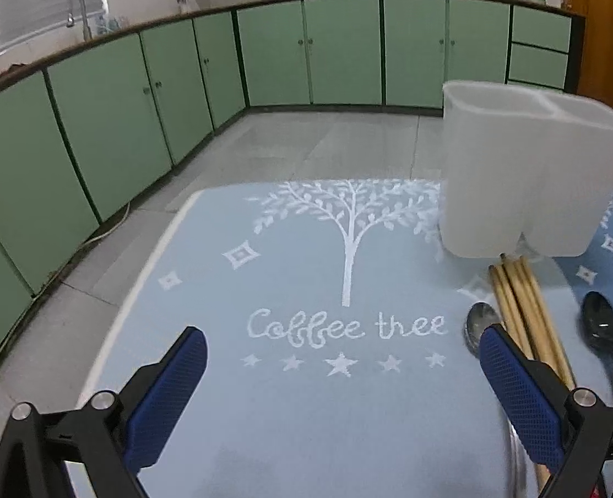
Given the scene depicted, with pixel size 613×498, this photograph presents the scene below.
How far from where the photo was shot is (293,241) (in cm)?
28.5

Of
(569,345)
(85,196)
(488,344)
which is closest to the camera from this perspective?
(488,344)

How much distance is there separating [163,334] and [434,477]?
197 millimetres

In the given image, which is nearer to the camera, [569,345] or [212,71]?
[569,345]

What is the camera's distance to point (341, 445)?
15.6 cm

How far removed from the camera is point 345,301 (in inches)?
9.05

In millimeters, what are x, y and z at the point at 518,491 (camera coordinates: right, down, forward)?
(102, 127, 113)

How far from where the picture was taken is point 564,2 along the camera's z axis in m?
1.134

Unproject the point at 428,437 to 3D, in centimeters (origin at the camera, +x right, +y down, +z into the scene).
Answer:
(6.2, 10.1, 15.1)

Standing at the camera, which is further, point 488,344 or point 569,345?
point 569,345

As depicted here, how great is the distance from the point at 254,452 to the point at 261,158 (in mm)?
1561

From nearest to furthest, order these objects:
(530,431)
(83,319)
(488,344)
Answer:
(530,431)
(488,344)
(83,319)

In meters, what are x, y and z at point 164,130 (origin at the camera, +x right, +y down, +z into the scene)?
(-0.693, -0.552, 1.453)

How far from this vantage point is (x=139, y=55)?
3.820 feet

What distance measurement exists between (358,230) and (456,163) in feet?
0.349

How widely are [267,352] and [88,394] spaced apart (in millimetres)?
139

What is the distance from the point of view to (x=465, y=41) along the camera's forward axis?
4.727 ft

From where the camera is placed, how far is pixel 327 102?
1992 millimetres

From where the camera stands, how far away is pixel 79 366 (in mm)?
797

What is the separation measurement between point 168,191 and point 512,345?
1587mm

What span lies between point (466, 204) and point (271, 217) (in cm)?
17.4

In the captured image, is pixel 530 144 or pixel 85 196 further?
pixel 85 196

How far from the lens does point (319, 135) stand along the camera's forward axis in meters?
1.747
